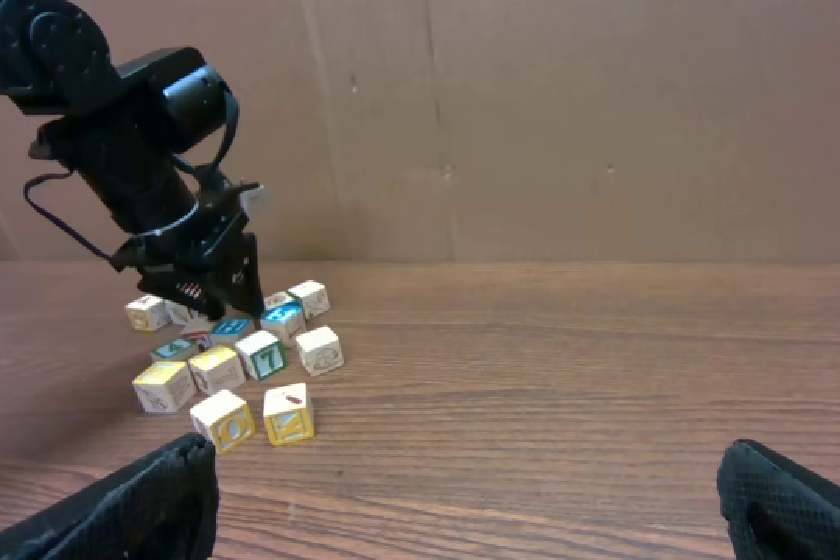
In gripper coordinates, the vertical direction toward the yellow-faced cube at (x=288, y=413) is down.
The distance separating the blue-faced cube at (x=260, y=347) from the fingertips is 15.6 in.
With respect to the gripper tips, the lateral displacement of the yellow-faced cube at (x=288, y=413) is 5.5 in left.
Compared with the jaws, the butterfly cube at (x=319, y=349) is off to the left.
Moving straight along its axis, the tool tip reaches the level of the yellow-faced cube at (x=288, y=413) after 8.5 in.
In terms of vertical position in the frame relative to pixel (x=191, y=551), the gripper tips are further up.
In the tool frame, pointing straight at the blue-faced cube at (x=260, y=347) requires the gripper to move down.
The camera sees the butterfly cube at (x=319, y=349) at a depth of 17.3 in.
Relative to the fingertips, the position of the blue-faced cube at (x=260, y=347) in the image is higher.
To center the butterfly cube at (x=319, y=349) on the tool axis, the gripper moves 5.6 in left and 6.6 in down.
